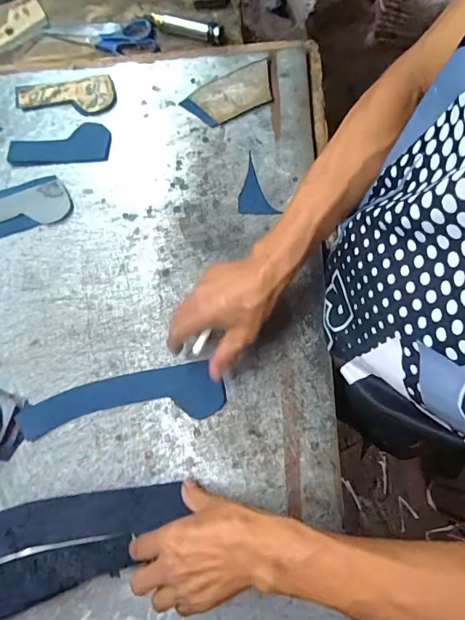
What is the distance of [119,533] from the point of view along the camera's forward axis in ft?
1.525

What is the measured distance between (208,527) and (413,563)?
0.557 feet

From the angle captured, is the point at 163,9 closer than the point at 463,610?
No

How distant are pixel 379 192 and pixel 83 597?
505mm

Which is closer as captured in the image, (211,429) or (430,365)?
(430,365)

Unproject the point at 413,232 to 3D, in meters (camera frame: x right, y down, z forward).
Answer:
(0.136, -0.058, 0.292)

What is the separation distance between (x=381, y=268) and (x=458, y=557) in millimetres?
228

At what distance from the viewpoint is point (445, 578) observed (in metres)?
0.300

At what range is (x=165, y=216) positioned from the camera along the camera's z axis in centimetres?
56.3

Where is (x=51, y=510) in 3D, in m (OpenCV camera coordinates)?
(-0.173, 0.198, 0.471)

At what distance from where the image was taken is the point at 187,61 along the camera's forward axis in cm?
59.9

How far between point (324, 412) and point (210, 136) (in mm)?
391

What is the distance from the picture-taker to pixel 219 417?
1.652 ft

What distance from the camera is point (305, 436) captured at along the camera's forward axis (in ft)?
1.585

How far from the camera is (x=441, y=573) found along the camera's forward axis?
30.3 cm

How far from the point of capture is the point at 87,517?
0.470 meters

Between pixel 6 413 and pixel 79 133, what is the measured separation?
14.47 inches

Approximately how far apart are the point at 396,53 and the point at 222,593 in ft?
6.654

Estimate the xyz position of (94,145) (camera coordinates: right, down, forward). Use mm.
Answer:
(-180, -225, 594)

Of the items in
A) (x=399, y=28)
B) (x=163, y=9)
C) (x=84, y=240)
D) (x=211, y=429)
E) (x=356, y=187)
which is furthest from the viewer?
(x=399, y=28)

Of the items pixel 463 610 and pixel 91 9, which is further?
pixel 91 9

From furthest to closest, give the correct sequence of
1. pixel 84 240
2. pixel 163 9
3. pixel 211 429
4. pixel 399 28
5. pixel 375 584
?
pixel 399 28, pixel 163 9, pixel 84 240, pixel 211 429, pixel 375 584

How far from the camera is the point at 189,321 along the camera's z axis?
1.474 feet
